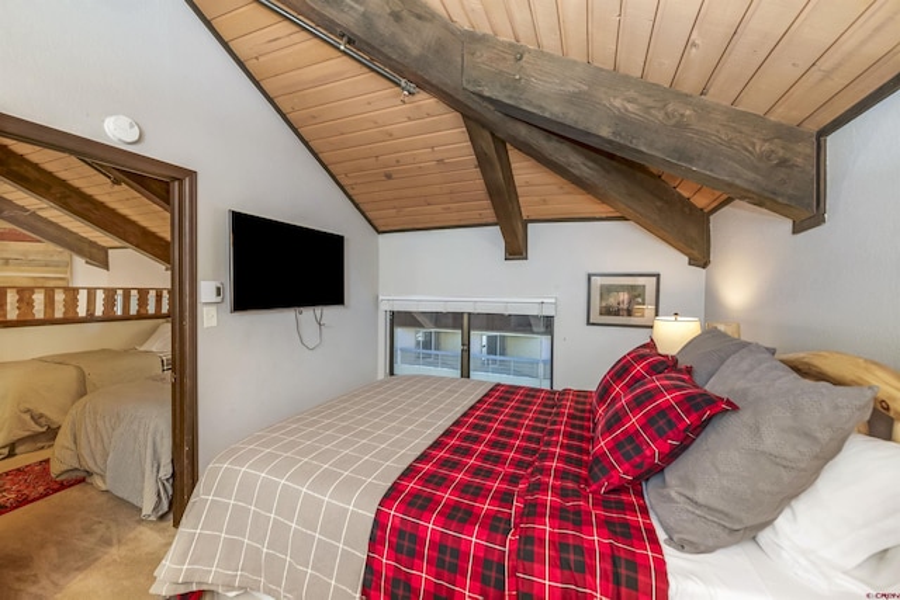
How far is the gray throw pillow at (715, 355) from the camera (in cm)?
159.7
